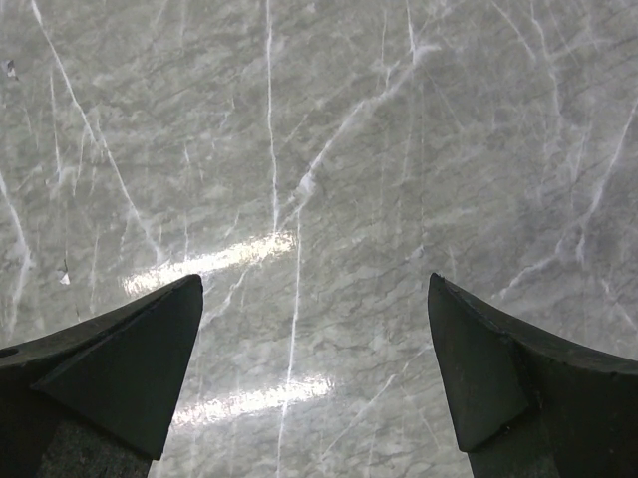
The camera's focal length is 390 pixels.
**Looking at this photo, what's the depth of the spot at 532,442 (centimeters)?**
7.4 centimeters

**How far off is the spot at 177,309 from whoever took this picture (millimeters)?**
127 millimeters

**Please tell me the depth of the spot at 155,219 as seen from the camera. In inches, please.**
13.2 inches

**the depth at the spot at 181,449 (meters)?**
0.333 meters

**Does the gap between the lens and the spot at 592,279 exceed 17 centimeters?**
yes

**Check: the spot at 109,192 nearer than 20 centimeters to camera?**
no

